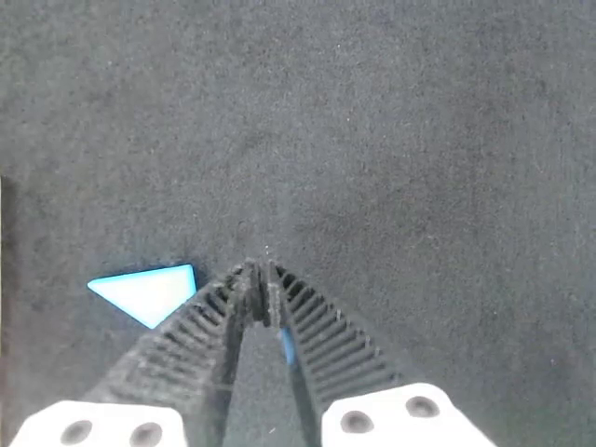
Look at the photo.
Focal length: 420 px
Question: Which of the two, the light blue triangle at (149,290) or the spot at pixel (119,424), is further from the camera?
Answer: The light blue triangle at (149,290), I'd say.

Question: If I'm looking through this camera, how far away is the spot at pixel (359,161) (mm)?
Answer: Around 165 millimeters.

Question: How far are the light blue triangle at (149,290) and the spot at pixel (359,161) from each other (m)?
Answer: Around 0.092 meters, point to point.

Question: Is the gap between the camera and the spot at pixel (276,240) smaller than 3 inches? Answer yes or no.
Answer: no

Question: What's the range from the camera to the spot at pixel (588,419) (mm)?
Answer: 178 millimeters, roughly.

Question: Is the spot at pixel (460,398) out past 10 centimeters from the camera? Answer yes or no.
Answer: yes

